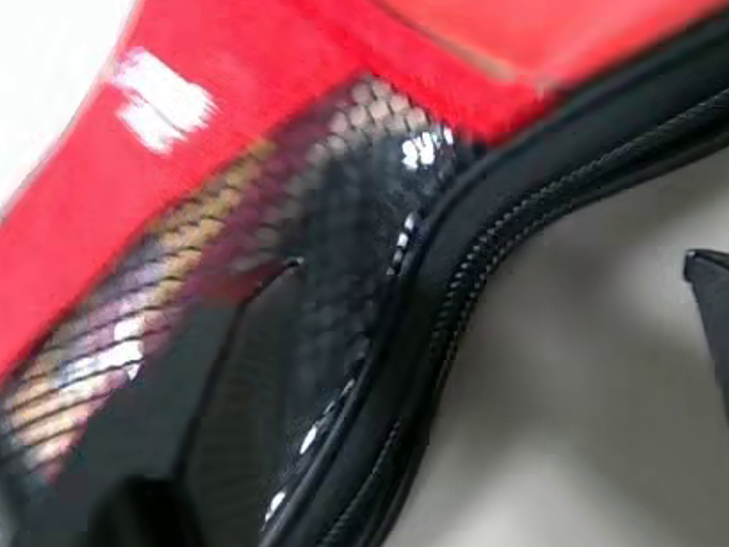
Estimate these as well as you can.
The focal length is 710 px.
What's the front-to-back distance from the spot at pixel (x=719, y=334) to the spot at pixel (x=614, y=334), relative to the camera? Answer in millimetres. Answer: 21
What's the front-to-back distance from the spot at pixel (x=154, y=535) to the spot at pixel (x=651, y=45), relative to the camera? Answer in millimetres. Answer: 28
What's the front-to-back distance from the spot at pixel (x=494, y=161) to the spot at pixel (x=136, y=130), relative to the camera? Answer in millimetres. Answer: 45
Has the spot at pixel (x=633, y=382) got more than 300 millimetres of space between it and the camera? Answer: No
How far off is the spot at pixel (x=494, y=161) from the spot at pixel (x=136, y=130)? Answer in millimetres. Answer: 82
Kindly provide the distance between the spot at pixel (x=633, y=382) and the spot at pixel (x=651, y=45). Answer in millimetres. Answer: 51
